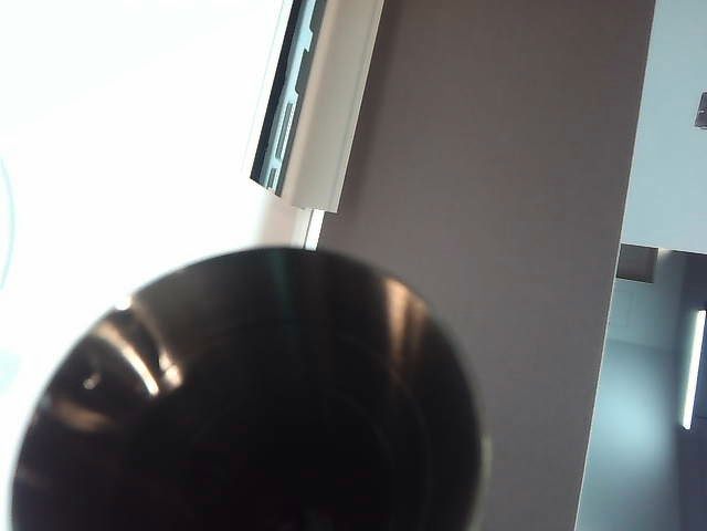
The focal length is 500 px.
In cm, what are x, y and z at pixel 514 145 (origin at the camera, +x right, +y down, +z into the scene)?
(16.1, -12.4, 52.6)

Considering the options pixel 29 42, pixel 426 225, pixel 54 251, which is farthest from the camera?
pixel 426 225

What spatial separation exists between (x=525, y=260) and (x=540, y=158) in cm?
10.6

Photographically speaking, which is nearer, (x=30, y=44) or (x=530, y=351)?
(x=30, y=44)

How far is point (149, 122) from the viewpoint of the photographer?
37.1 centimetres

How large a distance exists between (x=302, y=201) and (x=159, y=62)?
0.753 ft

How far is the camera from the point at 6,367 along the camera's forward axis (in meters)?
0.300

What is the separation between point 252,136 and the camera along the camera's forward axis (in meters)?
0.488

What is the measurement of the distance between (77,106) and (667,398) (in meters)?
2.058

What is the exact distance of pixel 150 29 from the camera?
0.359m

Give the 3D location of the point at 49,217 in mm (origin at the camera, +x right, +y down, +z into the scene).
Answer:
(-191, -29, 311)

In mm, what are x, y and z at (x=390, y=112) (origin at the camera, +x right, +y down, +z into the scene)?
(36, -176, 585)

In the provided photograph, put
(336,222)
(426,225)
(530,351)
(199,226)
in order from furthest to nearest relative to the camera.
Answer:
(336,222), (426,225), (530,351), (199,226)

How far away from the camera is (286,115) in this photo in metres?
0.537

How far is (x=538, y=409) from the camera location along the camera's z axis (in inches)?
18.64

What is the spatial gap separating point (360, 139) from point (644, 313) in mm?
1732

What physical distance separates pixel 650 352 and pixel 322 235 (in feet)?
5.705

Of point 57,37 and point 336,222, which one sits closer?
point 57,37

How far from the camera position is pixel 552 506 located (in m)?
0.456

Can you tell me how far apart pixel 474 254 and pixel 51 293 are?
1.226 feet

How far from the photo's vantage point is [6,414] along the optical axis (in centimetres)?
30.3

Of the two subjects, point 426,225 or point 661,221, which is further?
point 661,221

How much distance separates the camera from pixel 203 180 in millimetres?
434
